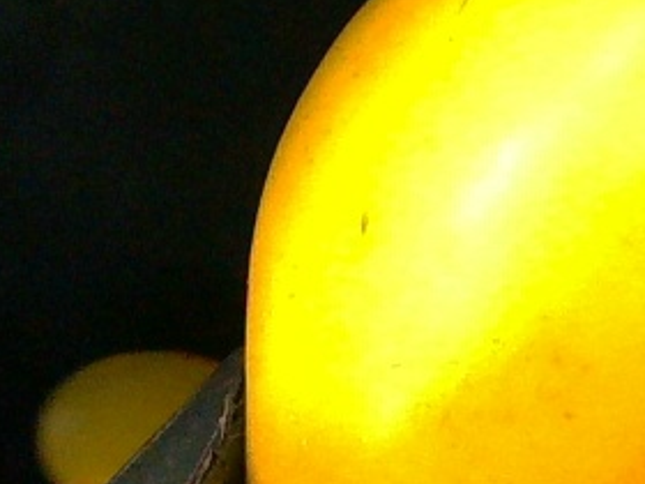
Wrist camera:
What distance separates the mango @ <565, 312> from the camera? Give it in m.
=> Its depth is about 0.065 m.
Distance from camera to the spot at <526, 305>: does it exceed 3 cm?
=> yes
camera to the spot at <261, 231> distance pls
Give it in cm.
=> 8.4 cm or so.
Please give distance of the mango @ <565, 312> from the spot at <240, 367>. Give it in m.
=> It comes to 0.037 m.
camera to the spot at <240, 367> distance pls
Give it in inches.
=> Maybe 3.6 in.
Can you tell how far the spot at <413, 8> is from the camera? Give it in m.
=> About 0.075 m from the camera.
